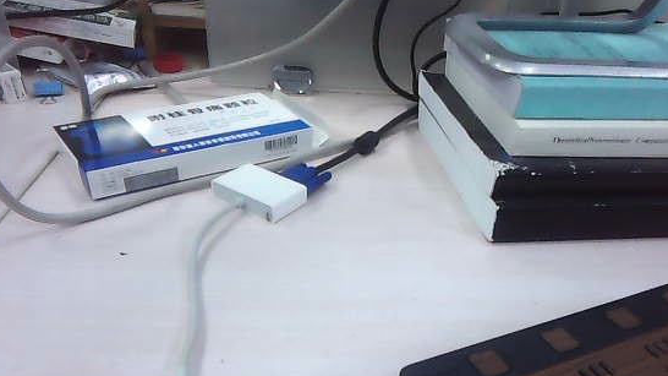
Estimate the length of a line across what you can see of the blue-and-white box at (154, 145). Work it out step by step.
Real size ~ 18.4 cm
Opposite edges: (77, 162), (297, 115)
Size in pixels = sqrt((297 - 77)**2 + (162 - 115)**2) = 225 px
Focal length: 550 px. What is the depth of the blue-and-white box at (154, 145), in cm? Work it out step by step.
Distance = focal length * real size / size in pixels = 550 * 18.4 / 225 = 45.0 cm
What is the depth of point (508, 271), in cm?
36.1
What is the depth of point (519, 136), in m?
0.382
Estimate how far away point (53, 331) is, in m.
0.291
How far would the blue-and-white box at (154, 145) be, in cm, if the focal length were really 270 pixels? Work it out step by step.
Distance = focal length * real size / size in pixels = 270 * 18.4 / 225 = 22.1 cm
